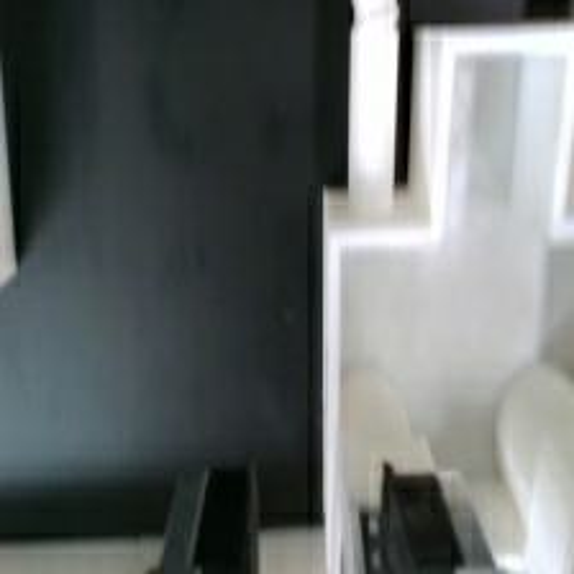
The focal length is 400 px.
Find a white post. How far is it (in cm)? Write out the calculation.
Location: (375, 34)
Opposite edges: (349, 107), (395, 109)
Size in pixels = sqrt((395 - 349)**2 + (109 - 107)**2) = 46 px
True size ~ 1.5 cm
Distance = focal length * true size / size in pixels = 400 * 1.5 / 46 = 13.0 cm
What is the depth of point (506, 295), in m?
0.156
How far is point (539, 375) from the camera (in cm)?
16.1
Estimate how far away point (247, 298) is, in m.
0.159
